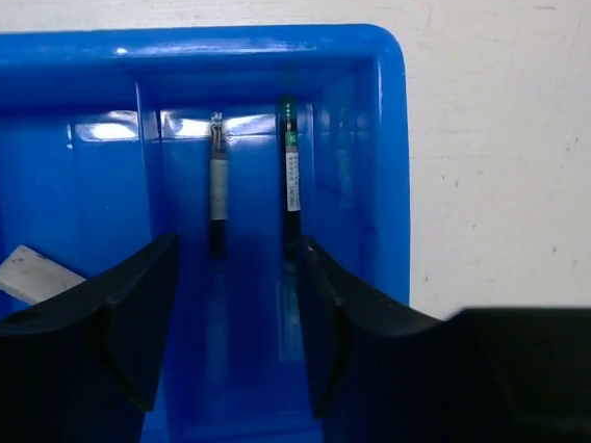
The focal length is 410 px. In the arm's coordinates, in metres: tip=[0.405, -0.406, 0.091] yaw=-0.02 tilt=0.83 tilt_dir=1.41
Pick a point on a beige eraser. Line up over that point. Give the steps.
Beige eraser: pixel (34, 271)
Going straight down, the gripper lands at: (222, 222)
Gap right in the image ≈ -0.091 m
Gap up in the image ≈ -0.022 m
Image right, in the arm's axes = (cos(yaw), sin(yaw)) = (cos(-0.02), sin(-0.02)) = (1.000, -0.020)
Image up, in the arm's axes = (-sin(yaw), cos(yaw)) = (0.020, 1.000)
Move = gap right × image right + gap up × image up = -0.091 × (1.000, -0.020) + (-0.022) × (0.020, 1.000) = (-0.091, -0.020) m
Target = tip + move = (0.405, -0.406) + (-0.091, -0.020) = (0.314, -0.426) m
Distance to move = √((-0.091)² + (-0.020)²) = 0.093 m
Lined up already (within 0.02 m)? 0.093 ≥ 0.02, so no
